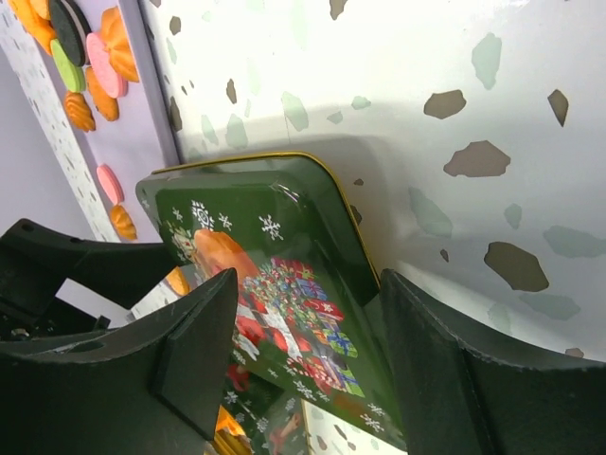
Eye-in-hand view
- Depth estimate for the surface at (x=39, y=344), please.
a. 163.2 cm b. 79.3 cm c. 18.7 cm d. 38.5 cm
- c
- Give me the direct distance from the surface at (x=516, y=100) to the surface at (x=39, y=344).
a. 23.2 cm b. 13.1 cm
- a
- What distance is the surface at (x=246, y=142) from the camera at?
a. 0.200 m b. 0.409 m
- a
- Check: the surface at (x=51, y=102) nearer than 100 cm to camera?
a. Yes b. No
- a
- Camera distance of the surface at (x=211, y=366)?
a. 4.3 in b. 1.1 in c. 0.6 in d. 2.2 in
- a
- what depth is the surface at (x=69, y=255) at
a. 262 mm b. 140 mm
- a
